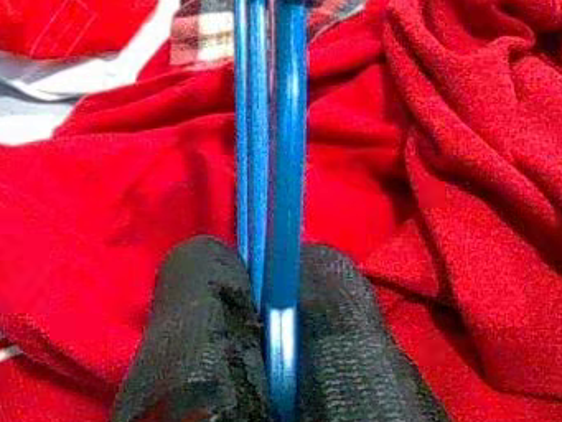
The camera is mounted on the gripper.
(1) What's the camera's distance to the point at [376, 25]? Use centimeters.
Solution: I'd say 22 cm.
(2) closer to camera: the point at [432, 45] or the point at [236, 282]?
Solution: The point at [236, 282] is closer.
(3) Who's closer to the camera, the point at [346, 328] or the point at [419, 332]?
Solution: Should be the point at [346, 328].
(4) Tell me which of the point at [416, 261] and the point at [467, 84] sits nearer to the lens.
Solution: The point at [416, 261] is closest.
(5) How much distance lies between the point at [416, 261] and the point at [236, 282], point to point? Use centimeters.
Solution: The distance is about 9 cm.
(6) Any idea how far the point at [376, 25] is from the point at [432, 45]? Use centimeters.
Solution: roughly 3 cm
